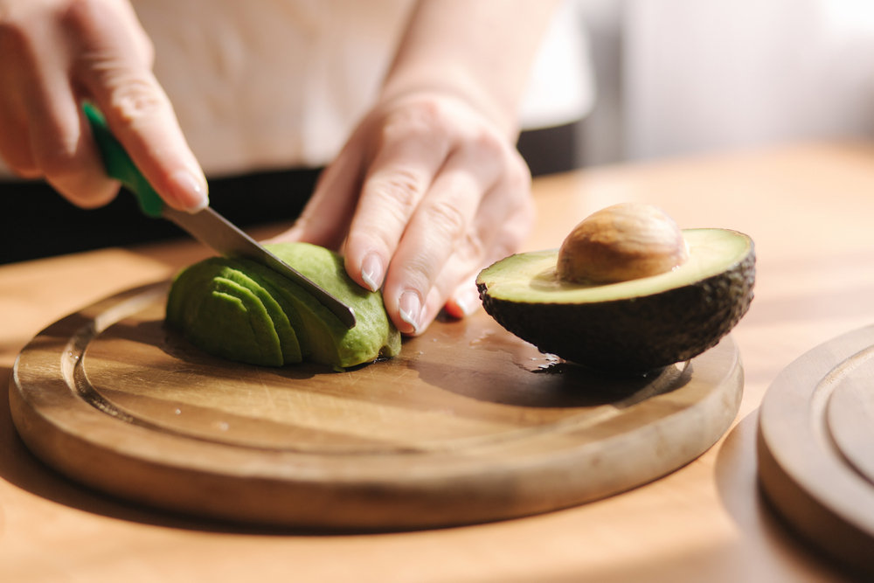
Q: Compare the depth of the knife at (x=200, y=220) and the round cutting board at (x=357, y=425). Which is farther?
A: It's the knife.
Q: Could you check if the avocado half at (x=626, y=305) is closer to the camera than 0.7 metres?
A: Yes
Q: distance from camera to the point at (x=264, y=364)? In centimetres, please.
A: The point at (x=264, y=364) sits about 43.2 centimetres away.
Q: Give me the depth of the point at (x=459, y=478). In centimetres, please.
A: Close to 33.7 centimetres.
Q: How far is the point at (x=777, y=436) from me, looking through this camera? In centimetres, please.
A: About 34.8 centimetres.
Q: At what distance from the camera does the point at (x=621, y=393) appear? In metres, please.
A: 0.386 metres or so.
